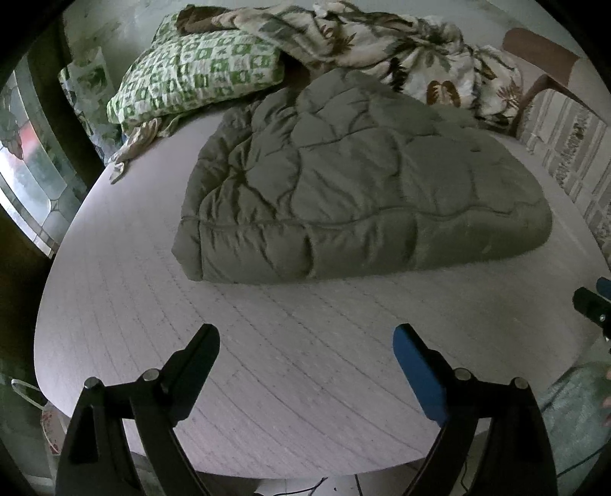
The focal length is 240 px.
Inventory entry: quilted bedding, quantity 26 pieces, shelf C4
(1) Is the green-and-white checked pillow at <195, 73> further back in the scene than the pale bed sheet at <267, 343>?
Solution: Yes
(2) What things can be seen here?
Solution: There is a folded grey-green quilted item, a checked pillow, a crumpled patterned cloth, a pale bed-like surface, a patterned cushion-like item and black gripper jaws.
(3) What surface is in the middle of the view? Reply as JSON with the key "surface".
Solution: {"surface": "a pale, bed-like surface with faint lines"}
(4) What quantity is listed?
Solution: The listed quantity is 26 pieces.
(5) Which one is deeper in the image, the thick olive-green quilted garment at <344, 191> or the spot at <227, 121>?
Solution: The spot at <227, 121>
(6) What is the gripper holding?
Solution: The gripper isn't holding anything; its jaws are open and empty.
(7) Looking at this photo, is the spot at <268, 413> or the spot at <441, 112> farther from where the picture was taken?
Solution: The spot at <441, 112>
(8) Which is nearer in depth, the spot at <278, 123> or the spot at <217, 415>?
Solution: The spot at <217, 415>
